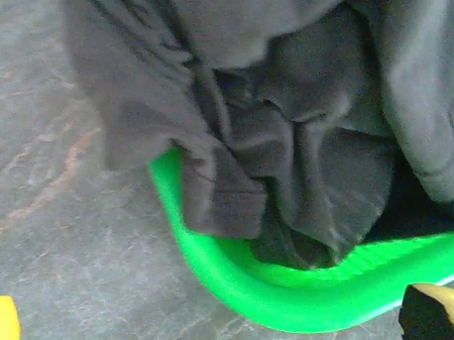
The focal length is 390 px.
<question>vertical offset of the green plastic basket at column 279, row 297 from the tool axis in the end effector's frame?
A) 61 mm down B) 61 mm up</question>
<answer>A)</answer>
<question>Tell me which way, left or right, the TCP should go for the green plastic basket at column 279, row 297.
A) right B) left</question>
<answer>A)</answer>
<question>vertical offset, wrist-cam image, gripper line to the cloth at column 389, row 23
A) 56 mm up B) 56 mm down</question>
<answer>A)</answer>
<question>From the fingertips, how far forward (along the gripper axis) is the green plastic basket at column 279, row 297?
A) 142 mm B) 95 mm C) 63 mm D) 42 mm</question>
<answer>C)</answer>
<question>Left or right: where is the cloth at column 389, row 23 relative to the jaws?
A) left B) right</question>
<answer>B)</answer>
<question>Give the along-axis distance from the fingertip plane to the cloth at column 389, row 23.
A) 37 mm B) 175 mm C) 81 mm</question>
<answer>C)</answer>
